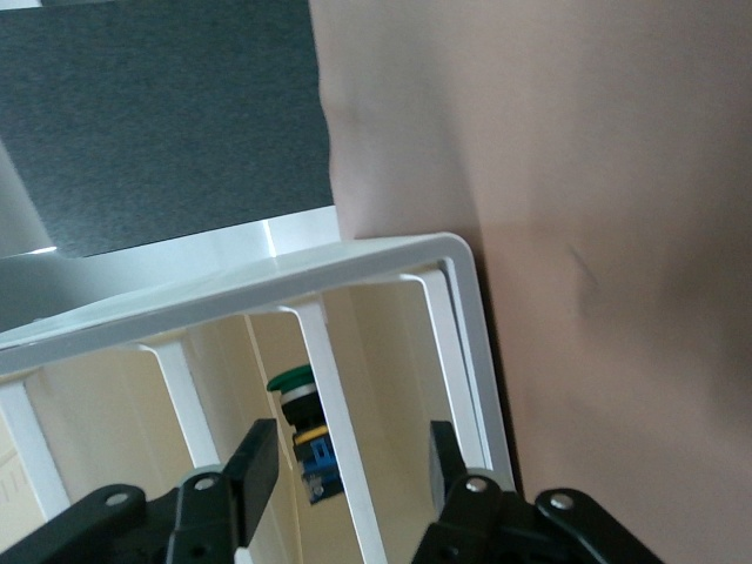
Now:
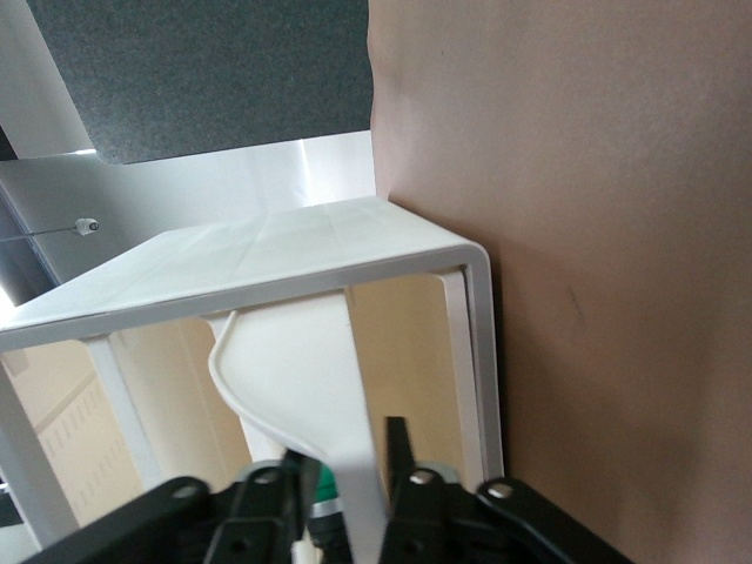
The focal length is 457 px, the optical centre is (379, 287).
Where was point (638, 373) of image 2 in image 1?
[673, 312]
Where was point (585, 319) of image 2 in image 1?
[594, 275]
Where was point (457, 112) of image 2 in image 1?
[417, 115]
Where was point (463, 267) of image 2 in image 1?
[442, 264]
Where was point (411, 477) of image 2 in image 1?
on the gripper
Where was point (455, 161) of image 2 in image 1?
[420, 169]
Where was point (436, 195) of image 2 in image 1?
[404, 215]
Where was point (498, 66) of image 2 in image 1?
[455, 45]
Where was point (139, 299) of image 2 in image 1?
[69, 328]
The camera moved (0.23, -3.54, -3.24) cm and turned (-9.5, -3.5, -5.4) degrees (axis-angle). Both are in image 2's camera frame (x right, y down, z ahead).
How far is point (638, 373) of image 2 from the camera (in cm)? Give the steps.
Same point in image 1: (673, 312)
Lens distortion: small
Corrected for the turn = (673, 312) rotated by (9.5, 3.5, 5.4) degrees = (714, 266)
Shift in y = 266 − 373 = -107 px
Pixels from centre = 266 − 287 = -21 px
Depth = (focal length × move down − pixels from centre × move ahead) / shift = (457 × (-3.54) − (-21) × (-3.24)) / (-107) = (-1617.78 − 68.04) / (-107) = -1685.82 / (-107) = 15.8 cm
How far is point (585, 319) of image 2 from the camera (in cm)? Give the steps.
Same point in image 1: (594, 275)
Lens distortion: small
Corrected for the turn = (594, 275) rotated by (9.5, 3.5, 5.4) degrees = (637, 219)
Shift in y = 219 − 319 = -100 px
Pixels from centre = 219 − 287 = -68 px
Depth = (focal length × move down − pixels from centre × move ahead) / shift = (457 × (-3.54) − (-68) × (-3.24)) / (-100) = (-1617.78 − 220.32) / (-100) = -1838.1 / (-100) = 18.4 cm
